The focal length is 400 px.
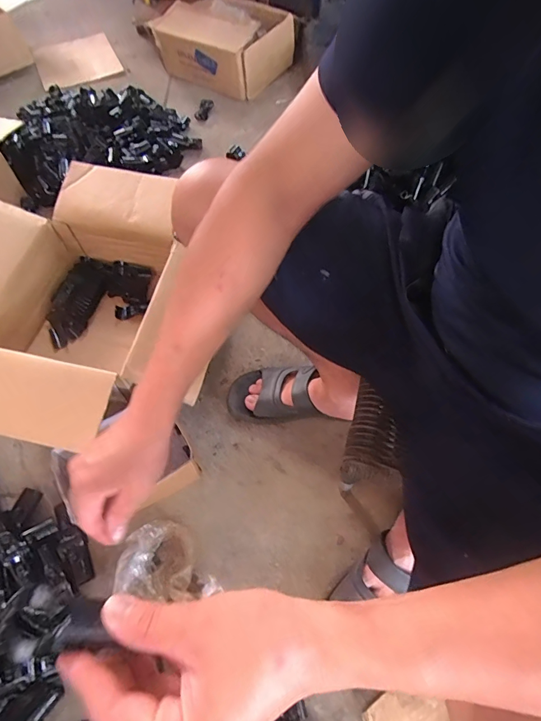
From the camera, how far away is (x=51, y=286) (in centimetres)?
87.1

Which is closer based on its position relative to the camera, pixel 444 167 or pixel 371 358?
pixel 371 358

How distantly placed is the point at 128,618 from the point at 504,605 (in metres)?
0.231

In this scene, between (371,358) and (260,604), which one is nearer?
(260,604)

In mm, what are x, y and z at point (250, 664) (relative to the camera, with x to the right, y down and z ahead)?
(-11, 165, 217)

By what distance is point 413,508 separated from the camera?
1.426 ft

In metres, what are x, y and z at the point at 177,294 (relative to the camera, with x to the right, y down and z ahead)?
(-0.092, -0.066, 0.398)

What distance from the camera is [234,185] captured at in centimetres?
36.7

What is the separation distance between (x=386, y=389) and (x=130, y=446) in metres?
0.298

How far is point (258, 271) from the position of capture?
0.398 m

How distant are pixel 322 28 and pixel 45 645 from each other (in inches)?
72.14

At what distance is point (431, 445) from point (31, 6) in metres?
2.120

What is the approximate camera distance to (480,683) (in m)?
0.225

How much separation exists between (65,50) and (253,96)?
83.3 centimetres

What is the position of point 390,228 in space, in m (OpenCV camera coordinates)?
(0.148, -0.163, 0.496)

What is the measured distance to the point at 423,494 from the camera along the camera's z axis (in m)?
0.437

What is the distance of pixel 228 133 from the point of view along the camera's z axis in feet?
4.057

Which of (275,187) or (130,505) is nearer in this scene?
(275,187)

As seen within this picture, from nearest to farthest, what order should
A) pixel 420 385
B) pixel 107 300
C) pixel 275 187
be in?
pixel 275 187, pixel 420 385, pixel 107 300

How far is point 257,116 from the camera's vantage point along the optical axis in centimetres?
126.7

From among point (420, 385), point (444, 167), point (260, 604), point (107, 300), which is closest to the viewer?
point (260, 604)

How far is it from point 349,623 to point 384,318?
1.107ft

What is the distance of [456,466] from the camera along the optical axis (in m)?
0.436
